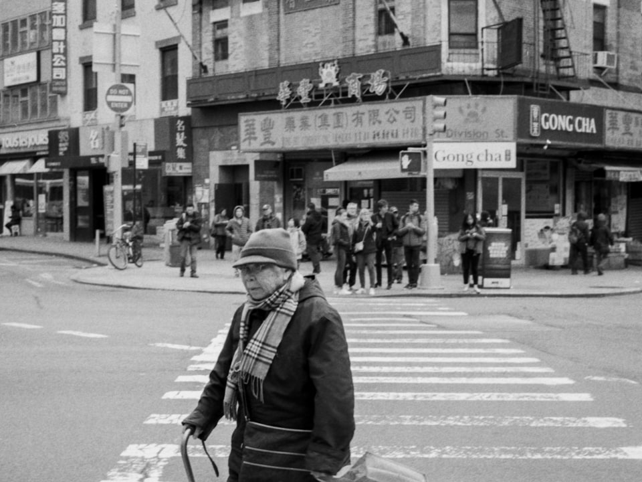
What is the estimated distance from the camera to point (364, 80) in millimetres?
28214

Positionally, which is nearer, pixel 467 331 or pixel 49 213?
pixel 467 331

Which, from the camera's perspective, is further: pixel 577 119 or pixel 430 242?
pixel 577 119

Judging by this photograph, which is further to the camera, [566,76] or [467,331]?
[566,76]

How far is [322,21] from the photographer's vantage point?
30.5 meters

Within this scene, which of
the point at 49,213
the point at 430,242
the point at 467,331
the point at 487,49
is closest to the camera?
the point at 467,331

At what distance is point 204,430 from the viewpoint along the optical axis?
15.4 feet

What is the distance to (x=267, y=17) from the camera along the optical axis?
3227 centimetres

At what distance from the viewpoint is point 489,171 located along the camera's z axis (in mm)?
27569

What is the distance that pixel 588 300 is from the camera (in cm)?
2036

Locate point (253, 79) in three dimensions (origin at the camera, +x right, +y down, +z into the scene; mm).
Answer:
(-2153, -5151, 32046)

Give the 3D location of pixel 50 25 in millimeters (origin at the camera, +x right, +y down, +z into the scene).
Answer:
(-11450, -9129, 42285)

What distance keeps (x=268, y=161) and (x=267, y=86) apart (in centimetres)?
233

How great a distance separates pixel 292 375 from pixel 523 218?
24810 mm

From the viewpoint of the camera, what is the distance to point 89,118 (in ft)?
133

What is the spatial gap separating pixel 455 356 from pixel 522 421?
3596 mm

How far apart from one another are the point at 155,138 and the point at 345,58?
10.7 meters

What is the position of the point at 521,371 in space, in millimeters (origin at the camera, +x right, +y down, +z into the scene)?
(2183, 1418, 10932)

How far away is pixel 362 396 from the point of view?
30.9ft

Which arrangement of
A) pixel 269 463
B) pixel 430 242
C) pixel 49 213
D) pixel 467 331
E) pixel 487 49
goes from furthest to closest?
pixel 49 213 > pixel 487 49 > pixel 430 242 > pixel 467 331 > pixel 269 463

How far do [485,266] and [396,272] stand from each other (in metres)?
2.17

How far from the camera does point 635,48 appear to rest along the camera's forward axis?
106 feet

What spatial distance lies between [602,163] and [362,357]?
20.0 meters
